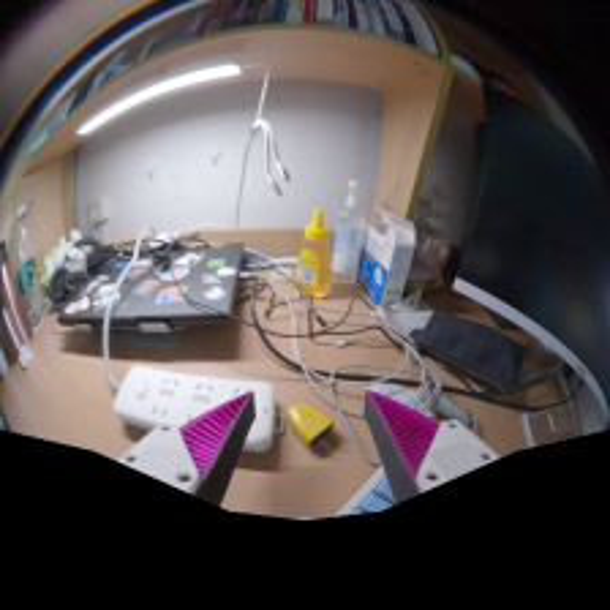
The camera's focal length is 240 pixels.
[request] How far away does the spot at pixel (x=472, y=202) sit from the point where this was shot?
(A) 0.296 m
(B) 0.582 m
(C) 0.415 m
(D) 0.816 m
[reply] (B)
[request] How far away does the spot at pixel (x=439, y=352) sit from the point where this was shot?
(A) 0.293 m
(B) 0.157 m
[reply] (A)
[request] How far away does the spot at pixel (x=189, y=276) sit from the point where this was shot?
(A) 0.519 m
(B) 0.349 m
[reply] (B)
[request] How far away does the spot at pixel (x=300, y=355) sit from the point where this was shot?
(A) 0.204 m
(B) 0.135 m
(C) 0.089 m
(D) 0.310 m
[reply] (D)
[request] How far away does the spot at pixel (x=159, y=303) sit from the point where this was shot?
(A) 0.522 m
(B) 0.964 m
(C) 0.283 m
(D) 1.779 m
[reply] (C)
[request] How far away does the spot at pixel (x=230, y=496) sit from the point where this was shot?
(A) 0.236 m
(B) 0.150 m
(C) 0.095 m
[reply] (B)
